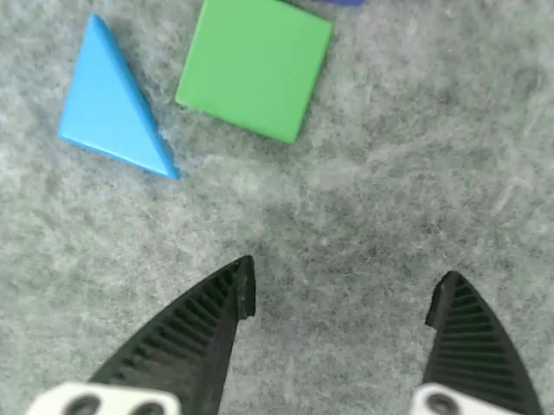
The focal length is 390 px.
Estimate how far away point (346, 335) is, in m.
0.133
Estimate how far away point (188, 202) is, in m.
0.121
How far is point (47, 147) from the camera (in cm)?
11.6
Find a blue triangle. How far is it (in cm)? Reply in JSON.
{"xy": [111, 104], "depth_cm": 10.8}
